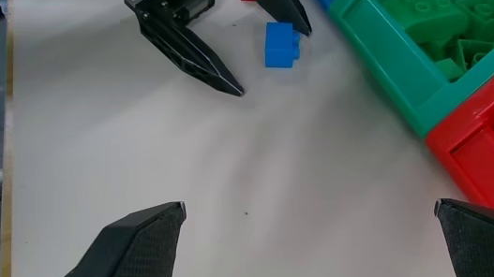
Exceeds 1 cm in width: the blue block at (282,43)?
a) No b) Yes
b

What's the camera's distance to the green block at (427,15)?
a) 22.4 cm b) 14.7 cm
a

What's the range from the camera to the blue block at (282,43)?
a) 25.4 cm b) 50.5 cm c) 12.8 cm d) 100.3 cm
a

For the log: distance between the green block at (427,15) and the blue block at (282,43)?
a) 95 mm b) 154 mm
a

